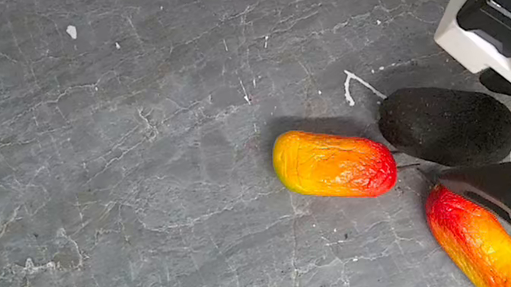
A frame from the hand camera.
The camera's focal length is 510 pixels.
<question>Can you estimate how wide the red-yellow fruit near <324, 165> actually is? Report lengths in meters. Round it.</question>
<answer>Around 0.04m, I'd say.</answer>
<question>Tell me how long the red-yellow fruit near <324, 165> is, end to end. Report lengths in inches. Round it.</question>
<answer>Roughly 3in.</answer>
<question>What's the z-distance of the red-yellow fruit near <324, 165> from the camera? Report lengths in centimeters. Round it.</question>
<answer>It's about 33cm away.</answer>
